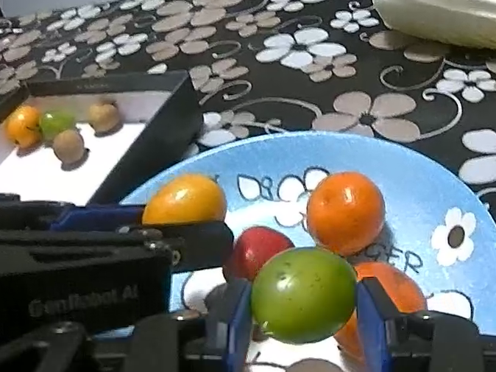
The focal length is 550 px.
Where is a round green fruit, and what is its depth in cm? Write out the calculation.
Pixel: (304, 295)
Edges: (304, 247), (304, 343)
Span in the image = 343 - 247 = 96 px
Actual span ≈ 2.6 cm
Depth = focal length × actual span / span in the image = 550 × 2.6 / 96 = 14.9 cm
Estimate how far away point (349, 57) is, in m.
0.444
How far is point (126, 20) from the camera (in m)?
0.614
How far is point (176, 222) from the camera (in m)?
0.199
